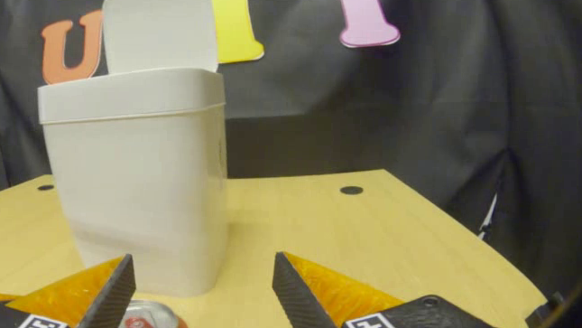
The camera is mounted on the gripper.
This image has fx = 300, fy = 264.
- the point at (112,128) or the point at (54,29) in front: the point at (112,128)
- less depth (the point at (263,303) vs the point at (224,73)): the point at (263,303)
- dist the point at (263,303) to the point at (28,232): 48.4 centimetres
- distance from the point at (112,128) to the point at (4,177): 111.0 centimetres
- est. distance the point at (41,107) to the point at (224,73): 54.8 centimetres
- camera range to the point at (4,177): 74.5 centimetres
- the point at (28,232)/the point at (41,107) farther from lens: the point at (28,232)
